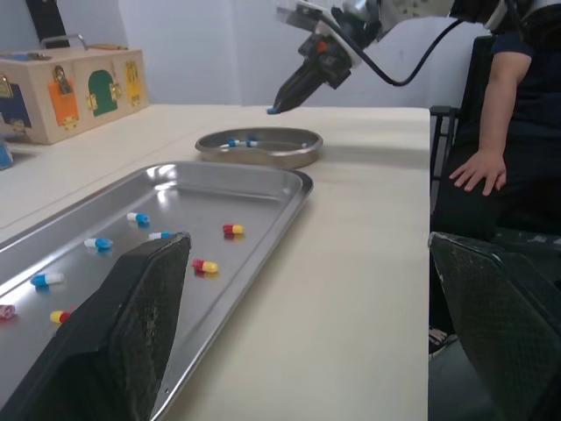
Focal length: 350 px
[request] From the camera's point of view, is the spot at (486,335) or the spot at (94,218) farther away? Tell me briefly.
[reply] Looks like the spot at (94,218).
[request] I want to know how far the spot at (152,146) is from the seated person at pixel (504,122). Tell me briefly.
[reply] Roughly 83.1 cm in a straight line.
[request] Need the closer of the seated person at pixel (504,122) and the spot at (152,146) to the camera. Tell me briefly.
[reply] the spot at (152,146)
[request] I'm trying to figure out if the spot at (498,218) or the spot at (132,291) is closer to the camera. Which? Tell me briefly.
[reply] It's the spot at (132,291).
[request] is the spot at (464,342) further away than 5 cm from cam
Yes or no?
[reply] Yes
